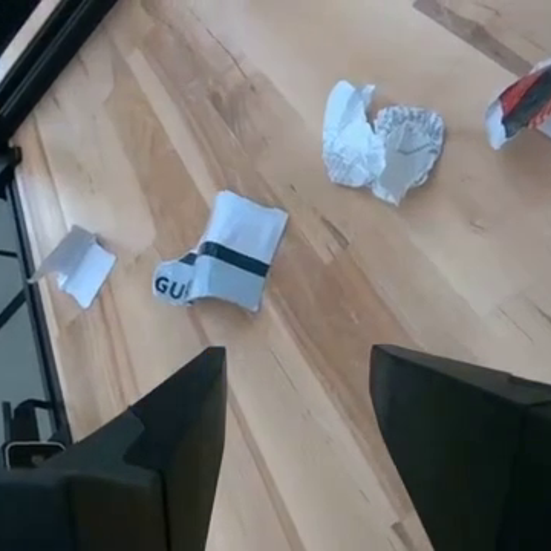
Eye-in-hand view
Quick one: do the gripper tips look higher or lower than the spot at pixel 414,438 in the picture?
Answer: The gripper tips are higher in the picture.
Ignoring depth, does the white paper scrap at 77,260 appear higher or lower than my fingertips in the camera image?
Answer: In the camera image, the white paper scrap at 77,260 appears higher than the fingertips.
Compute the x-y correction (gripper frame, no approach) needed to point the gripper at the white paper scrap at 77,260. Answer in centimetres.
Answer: It's 15.5 cm to the left and 7.3 cm down in the gripper's frame.
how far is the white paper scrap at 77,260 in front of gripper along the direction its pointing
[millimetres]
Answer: Around 291 mm forward.
